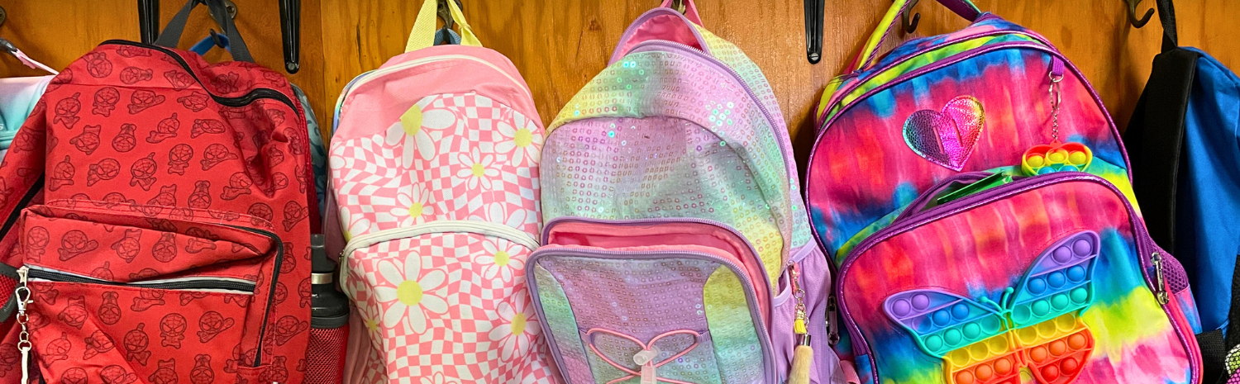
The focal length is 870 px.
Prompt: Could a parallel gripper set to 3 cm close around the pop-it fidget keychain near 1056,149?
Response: no

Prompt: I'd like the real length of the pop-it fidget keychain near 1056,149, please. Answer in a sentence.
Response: Judging from the image, the pop-it fidget keychain near 1056,149 is about 9.5 cm long.

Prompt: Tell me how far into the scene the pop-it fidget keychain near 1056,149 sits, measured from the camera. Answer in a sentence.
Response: The pop-it fidget keychain near 1056,149 lies at roughly 81.2 cm from the camera.

